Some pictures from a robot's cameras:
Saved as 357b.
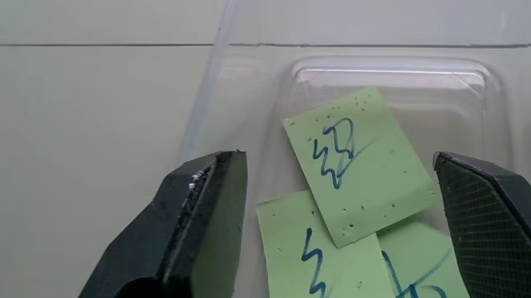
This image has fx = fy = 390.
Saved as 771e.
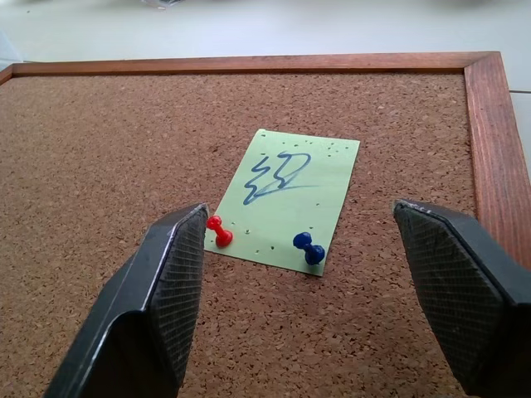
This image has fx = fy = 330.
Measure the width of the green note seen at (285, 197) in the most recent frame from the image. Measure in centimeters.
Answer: The green note seen at (285, 197) in the most recent frame has a width of 5.3 cm.
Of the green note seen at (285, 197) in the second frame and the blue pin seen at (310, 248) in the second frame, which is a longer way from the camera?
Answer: As for the green note seen at (285, 197) in the second frame and the blue pin seen at (310, 248) in the second frame, the farther away is the green note.
